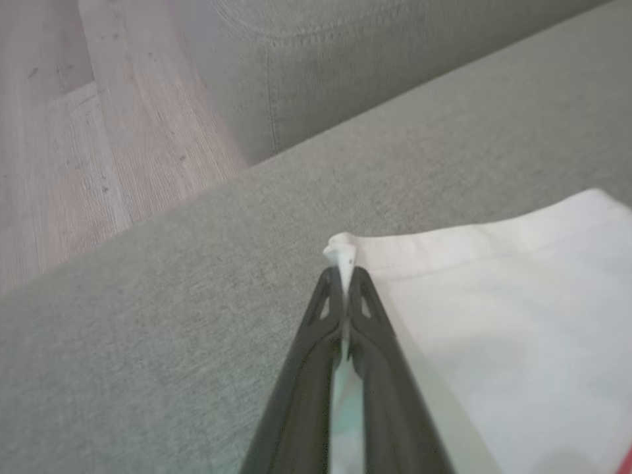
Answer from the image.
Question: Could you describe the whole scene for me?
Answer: The view looks down on a grey fabric surface, probably a sofa or a similar piece of upholstered furniture, with a pale wood-look floor in the upper left corner. A white cloth lies on the right, and its edge is bunched up between two dark gripper fingers. A bit of red shows at the lower right edge.

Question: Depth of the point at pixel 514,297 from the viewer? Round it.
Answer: 4 inches

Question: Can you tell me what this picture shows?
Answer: A dark two-fingered gripper is pinching the edge of a white piece of fabric lying on a grey upholstered surface.

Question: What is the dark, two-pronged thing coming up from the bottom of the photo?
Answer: A gripper's fingers

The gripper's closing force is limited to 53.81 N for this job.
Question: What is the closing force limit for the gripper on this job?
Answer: The closing force limit is 53.81 N.

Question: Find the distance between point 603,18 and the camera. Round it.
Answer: 8 inches

